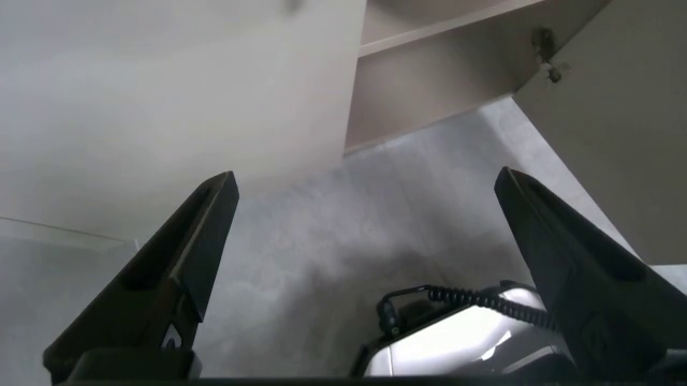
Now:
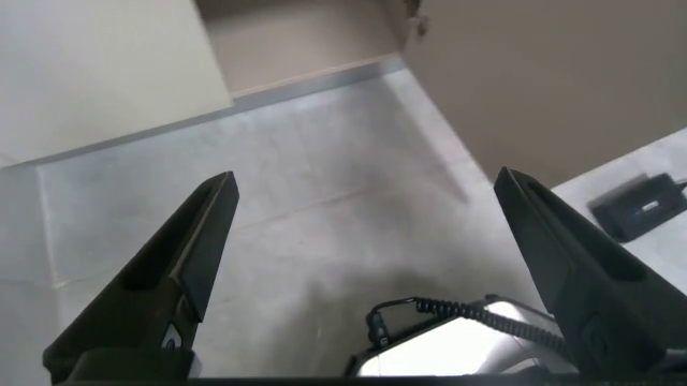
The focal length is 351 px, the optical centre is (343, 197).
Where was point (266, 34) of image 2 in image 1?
[380, 81]
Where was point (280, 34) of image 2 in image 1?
[394, 80]
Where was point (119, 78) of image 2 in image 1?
[280, 154]
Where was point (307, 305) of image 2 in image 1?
hidden
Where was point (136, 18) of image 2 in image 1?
[326, 107]
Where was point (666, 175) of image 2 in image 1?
out of view
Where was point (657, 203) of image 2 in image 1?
out of view
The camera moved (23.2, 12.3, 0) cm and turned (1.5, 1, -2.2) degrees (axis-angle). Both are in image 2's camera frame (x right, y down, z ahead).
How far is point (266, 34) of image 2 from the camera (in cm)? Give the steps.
Match in image 1: (380, 81)
Lens distortion: small
With the camera's turn undone = (380, 81) rotated by (-1.5, -1, 2.2) degrees = (378, 93)
Parallax in x = 378 - 266 = 112 px
Pixels from centre = 378 - 343 = 35 px
Depth = (focal length * move right - pixels from centre * move ahead) / parallax = (351 * 23.2 - 35 * 0) / 112 = (8143.2 - 0) / 112 = 8143.2 / 112 = 72.7 cm
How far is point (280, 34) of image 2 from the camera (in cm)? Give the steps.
Match in image 1: (394, 80)
Lens distortion: small
With the camera's turn undone = (394, 80) rotated by (-1.5, -1, 2.2) degrees = (392, 92)
Parallax in x = 392 - 280 = 112 px
Pixels from centre = 392 - 343 = 49 px
Depth = (focal length * move right - pixels from centre * move ahead) / parallax = (351 * 23.2 - 49 * 0) / 112 = (8143.2 - 0) / 112 = 8143.2 / 112 = 72.7 cm
